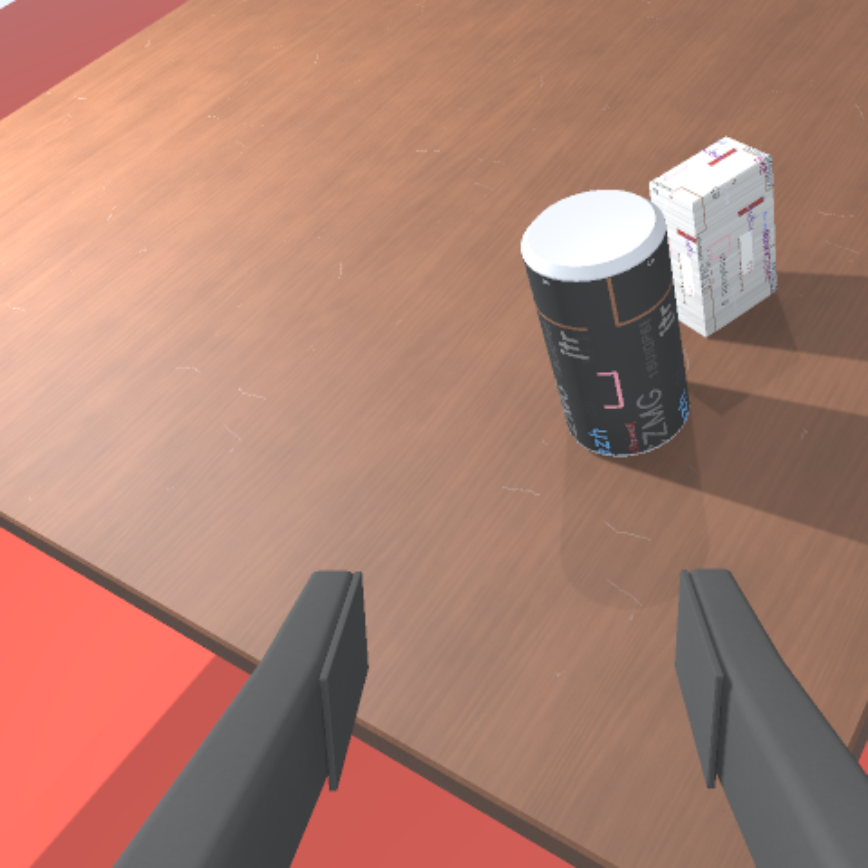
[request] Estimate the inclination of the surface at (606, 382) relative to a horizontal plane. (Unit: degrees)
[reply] ~90 deg
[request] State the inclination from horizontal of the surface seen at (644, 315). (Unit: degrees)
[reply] ~90 deg
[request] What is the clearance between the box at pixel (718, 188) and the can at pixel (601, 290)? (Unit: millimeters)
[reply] ~37 mm
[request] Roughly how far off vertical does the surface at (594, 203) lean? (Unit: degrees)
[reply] ~90 deg
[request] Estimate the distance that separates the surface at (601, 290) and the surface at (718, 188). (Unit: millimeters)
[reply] ~115 mm
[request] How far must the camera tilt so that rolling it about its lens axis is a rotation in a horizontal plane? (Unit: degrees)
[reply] ~47 deg
